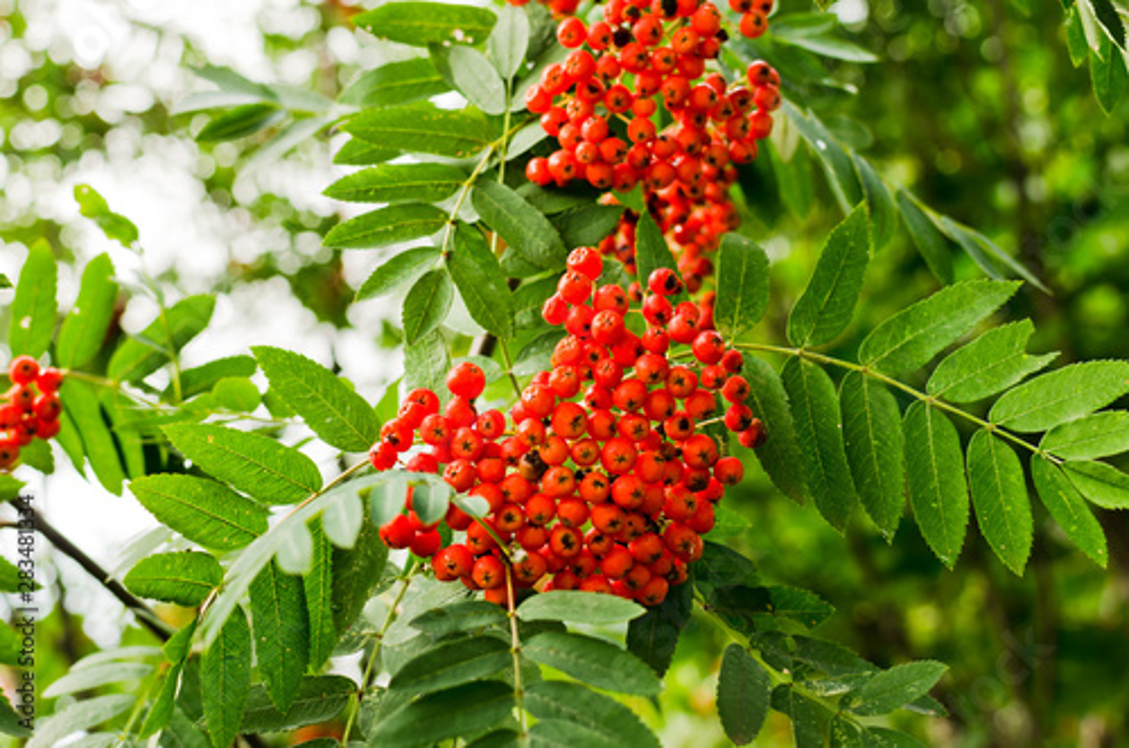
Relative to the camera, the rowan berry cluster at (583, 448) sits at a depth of 11.8 in.
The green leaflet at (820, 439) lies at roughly 12.9 in from the camera.
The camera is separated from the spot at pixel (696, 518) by 12.3 in.
